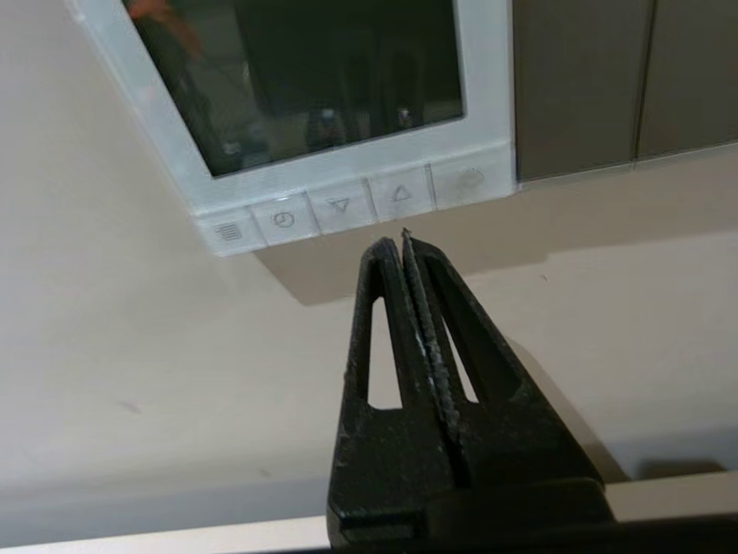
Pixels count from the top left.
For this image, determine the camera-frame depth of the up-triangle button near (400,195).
Roughly 12.7 centimetres from the viewpoint.
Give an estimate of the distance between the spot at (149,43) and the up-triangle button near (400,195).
Looks like 6.6 centimetres.
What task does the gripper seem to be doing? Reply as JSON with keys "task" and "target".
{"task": "seems to be reaching to press a button", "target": "wall-mounted control unit"}
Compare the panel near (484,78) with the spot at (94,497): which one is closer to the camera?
The panel near (484,78) is closer to the camera.
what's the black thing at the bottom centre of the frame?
It's the gripper, with its two slotted fingers closed together.
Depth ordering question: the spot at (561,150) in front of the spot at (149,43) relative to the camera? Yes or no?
no
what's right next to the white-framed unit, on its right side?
dark grey panels
